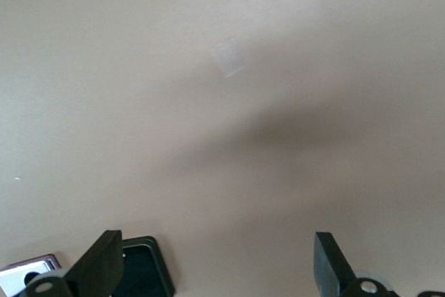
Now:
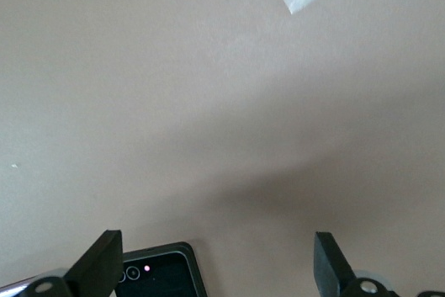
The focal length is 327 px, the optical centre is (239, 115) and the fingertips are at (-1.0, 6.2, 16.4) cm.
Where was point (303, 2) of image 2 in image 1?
[236, 71]
